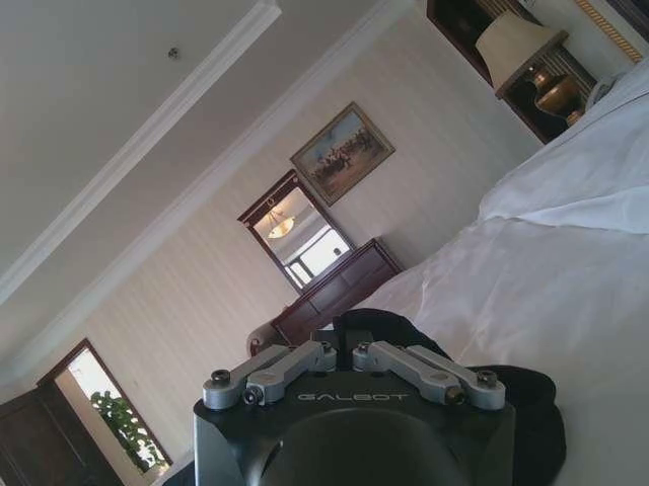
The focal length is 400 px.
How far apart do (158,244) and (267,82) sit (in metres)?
2.035

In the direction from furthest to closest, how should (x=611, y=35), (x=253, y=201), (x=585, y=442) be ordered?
(x=253, y=201) > (x=611, y=35) > (x=585, y=442)

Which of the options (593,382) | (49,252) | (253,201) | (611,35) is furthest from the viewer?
(253,201)

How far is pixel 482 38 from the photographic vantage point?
7.168ft

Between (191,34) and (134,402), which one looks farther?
(134,402)

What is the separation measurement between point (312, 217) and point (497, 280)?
11.011ft

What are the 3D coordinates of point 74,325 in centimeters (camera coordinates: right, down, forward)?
(-278.9, 90.9, 449.1)

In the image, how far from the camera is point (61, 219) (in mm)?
3215

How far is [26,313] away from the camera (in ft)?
12.833

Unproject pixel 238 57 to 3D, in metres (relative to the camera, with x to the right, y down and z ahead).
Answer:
(-0.584, -1.370, 2.863)

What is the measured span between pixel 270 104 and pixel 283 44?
692 millimetres

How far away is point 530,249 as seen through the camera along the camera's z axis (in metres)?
0.464

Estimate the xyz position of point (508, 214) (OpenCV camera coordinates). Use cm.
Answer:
(38.0, -6.4, 79.5)

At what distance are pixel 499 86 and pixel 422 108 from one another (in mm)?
1372

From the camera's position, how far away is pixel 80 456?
171.21 inches

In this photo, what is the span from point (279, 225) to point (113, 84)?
1.842 metres

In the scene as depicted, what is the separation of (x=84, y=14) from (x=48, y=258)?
2.158m

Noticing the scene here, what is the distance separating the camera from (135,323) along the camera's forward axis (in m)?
4.301

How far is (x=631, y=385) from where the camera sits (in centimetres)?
19.0

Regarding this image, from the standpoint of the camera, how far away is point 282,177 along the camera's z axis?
3838 mm

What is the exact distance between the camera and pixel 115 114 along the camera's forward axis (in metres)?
2.710

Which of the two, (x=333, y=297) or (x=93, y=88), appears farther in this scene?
(x=333, y=297)

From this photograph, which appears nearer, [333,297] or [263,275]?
[333,297]
